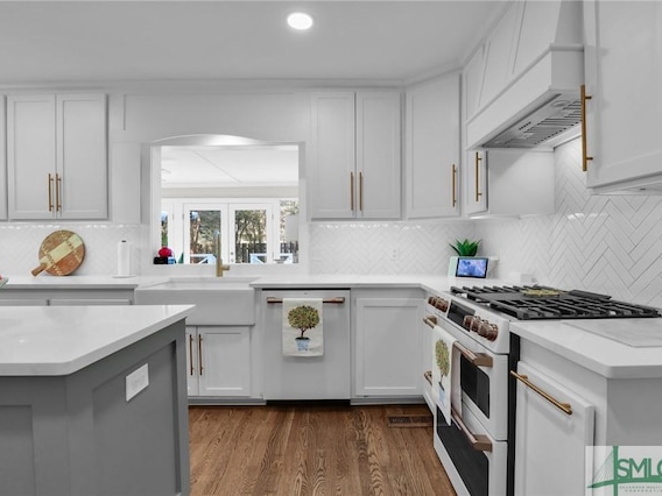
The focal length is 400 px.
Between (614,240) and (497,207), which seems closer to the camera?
(614,240)

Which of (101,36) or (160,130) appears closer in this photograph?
(101,36)

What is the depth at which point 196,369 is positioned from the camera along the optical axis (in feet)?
9.26

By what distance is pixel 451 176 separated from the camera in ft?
9.40

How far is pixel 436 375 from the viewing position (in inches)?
81.0

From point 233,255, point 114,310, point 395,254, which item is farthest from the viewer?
point 233,255

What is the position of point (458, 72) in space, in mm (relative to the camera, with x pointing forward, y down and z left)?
(2814, -1232, -897)

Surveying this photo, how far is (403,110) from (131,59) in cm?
199

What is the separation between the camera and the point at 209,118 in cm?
317

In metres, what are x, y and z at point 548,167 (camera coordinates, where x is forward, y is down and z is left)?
(2.28, -0.46, -1.24)

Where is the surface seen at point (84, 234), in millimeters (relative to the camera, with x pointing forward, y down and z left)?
(3462, -115, 2125)

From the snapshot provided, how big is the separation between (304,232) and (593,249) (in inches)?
80.4

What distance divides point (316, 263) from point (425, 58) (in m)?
1.76

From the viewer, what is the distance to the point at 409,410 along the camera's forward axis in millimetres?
2803

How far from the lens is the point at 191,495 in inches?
74.8

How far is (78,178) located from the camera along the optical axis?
10.4 ft

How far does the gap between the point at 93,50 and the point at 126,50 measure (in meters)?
0.22

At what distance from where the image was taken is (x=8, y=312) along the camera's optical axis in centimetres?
150

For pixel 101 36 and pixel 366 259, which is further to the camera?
pixel 366 259

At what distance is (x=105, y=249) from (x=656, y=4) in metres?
3.76

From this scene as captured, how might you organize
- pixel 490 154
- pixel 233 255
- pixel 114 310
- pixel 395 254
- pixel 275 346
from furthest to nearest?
1. pixel 233 255
2. pixel 395 254
3. pixel 275 346
4. pixel 490 154
5. pixel 114 310

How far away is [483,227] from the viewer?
10.7ft

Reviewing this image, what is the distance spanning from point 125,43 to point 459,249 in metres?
2.78
